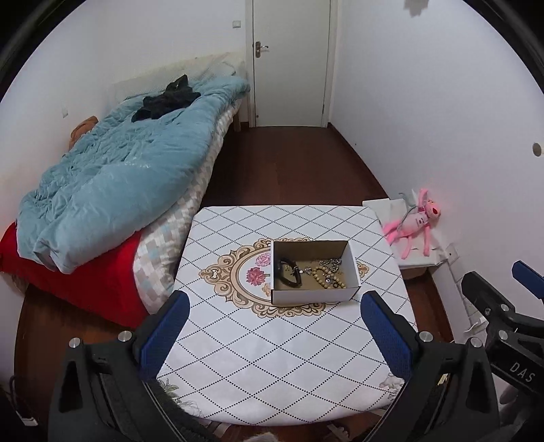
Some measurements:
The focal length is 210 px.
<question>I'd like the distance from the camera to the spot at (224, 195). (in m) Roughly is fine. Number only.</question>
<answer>1.4</answer>
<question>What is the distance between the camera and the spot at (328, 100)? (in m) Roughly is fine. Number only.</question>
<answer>2.0</answer>
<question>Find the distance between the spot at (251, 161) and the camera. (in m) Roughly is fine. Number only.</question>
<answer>1.7</answer>
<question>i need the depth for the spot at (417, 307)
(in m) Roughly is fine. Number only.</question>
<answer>0.8</answer>
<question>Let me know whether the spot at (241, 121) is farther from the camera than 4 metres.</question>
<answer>nope</answer>
